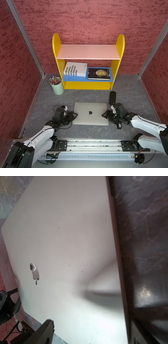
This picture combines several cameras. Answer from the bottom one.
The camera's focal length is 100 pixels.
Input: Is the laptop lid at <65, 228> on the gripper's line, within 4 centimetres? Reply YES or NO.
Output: NO
